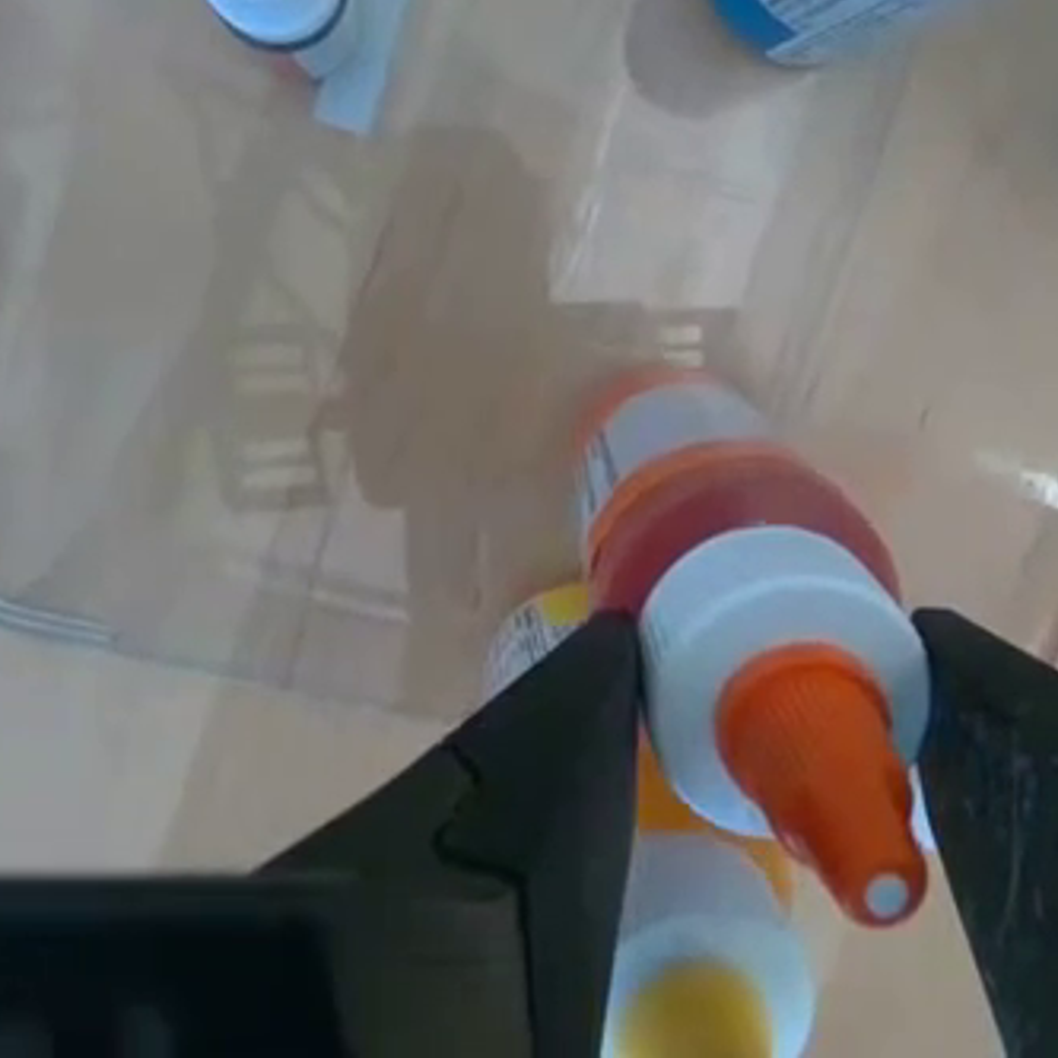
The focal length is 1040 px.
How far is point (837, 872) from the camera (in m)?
0.073
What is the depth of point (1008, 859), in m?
0.080
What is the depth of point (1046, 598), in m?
0.217
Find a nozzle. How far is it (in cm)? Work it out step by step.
Pixel: (802, 719)
Edge pixels: (774, 826), (893, 747)
Span in the image = √((893 - 774)² + (826 - 747)²) = 143 px
True span ≈ 1.1 cm
Distance = focal length · true span / span in the image = 1040 · 1.1 / 143 = 8.0 cm
